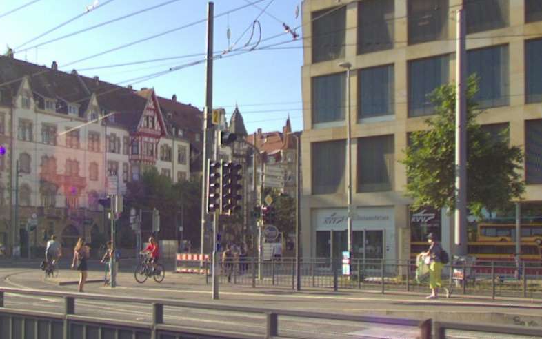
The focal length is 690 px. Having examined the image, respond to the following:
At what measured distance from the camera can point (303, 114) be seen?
41365mm

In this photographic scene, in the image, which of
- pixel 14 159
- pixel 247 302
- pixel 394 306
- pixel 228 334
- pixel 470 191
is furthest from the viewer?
pixel 14 159

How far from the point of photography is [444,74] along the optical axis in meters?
37.6

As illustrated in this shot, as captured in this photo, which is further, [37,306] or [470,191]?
[470,191]

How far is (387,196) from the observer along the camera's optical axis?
1504 inches

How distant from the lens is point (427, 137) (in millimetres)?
31376

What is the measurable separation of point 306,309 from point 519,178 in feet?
51.1

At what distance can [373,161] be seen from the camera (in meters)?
39.1

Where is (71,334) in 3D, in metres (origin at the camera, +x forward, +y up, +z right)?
(11.33, -2.75, -3.42)

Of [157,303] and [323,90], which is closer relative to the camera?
[157,303]

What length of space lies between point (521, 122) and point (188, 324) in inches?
1030

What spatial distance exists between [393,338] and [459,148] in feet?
57.3

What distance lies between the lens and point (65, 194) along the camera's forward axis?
7601 cm

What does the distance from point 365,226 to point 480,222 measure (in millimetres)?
8450

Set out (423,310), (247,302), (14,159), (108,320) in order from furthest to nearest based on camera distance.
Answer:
1. (14,159)
2. (247,302)
3. (423,310)
4. (108,320)

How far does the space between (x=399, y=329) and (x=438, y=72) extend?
26241mm

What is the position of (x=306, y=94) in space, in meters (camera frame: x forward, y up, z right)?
(41.37, 4.13, 1.89)

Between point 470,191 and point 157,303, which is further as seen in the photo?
point 470,191

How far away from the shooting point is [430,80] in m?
38.2

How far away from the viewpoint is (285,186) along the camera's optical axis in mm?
32234

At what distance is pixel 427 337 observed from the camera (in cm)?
1233

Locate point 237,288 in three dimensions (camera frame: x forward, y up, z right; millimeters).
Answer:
(24650, -4167, -1215)

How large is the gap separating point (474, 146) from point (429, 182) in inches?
82.8
